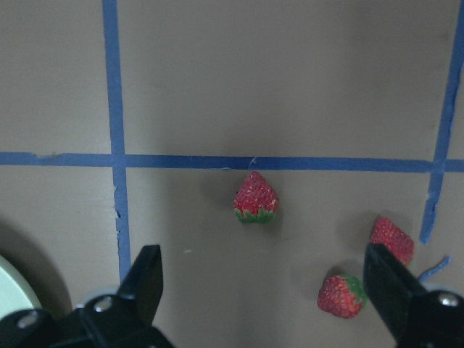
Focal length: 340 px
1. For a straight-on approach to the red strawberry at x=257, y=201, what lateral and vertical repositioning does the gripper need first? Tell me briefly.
It needs 0.0 cm to the left and 0.5 cm up.
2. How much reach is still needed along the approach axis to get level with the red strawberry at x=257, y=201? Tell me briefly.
About 7.1 cm.
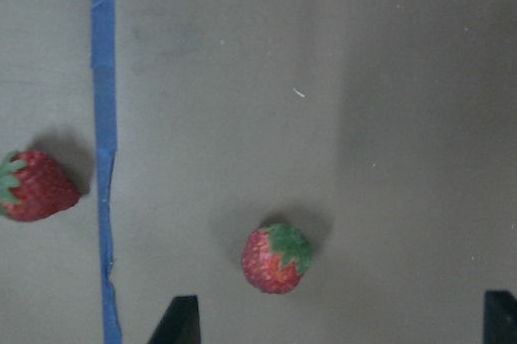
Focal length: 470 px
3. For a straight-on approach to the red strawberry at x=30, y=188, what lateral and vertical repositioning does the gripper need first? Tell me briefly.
It needs 12.7 cm to the left and 3.2 cm up.
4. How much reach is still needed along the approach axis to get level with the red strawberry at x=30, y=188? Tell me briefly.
About 3.7 cm.
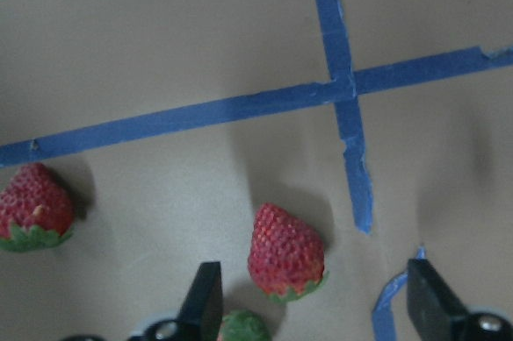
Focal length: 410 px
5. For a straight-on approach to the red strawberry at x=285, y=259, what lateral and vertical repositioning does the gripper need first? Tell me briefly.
It needs 1.1 cm to the left and 1.0 cm up.
